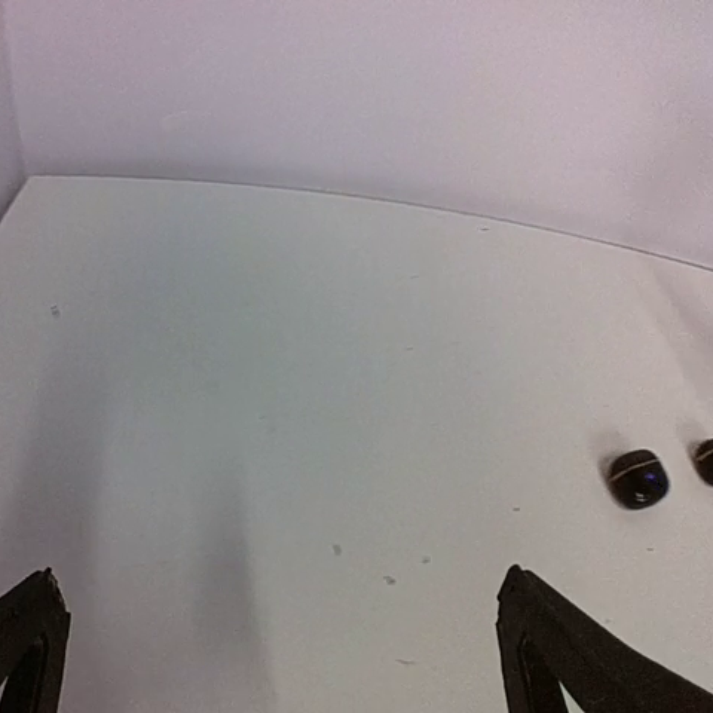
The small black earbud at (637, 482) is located 33.4 centimeters from the end effector's fingertips.
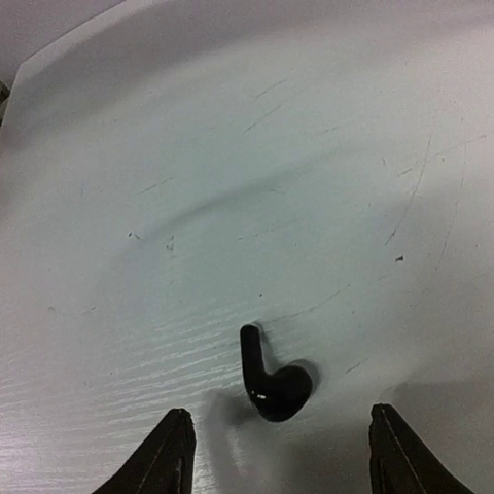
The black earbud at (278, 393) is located 1.0 centimeters from the end effector's fingertips.
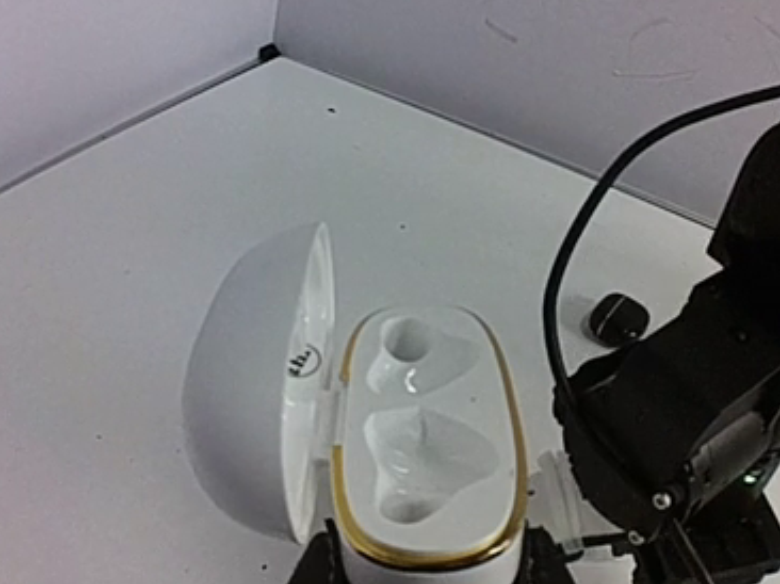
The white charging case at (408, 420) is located 2.7 centimeters from the end effector's fingertips.
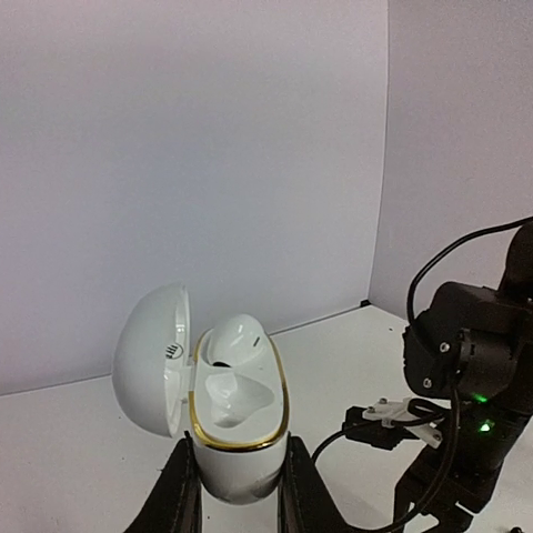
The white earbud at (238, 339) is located 3.3 centimeters from the end effector's fingertips.
